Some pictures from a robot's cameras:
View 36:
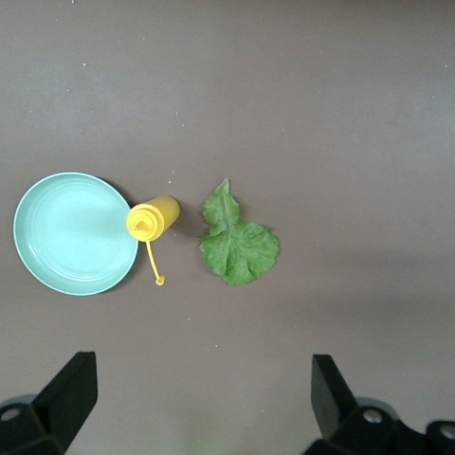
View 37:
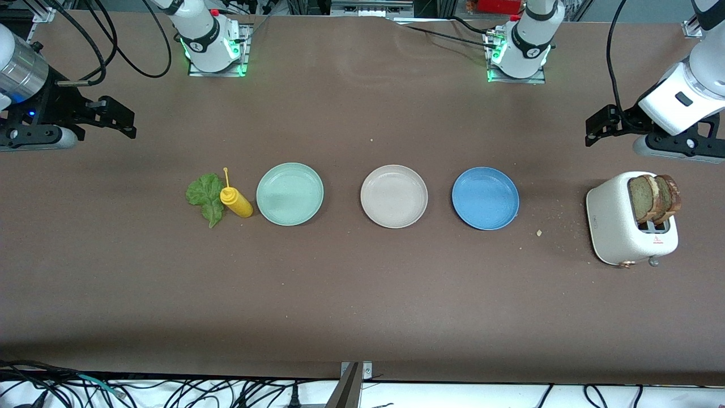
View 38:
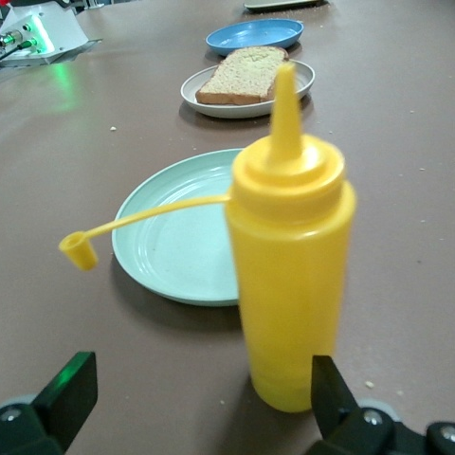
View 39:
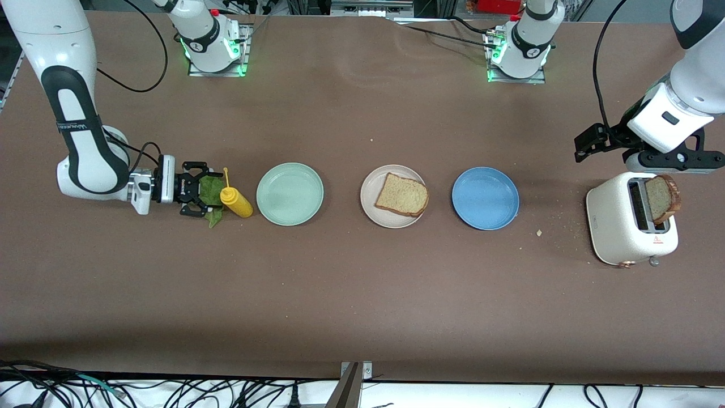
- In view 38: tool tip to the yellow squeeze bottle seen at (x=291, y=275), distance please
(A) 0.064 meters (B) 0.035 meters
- A
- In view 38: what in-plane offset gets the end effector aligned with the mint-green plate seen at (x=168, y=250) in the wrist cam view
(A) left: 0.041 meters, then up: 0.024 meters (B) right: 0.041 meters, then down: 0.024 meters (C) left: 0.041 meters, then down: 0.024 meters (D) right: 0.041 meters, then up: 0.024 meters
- A
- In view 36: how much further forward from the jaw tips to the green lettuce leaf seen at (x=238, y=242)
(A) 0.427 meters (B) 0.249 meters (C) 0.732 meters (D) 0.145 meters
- A
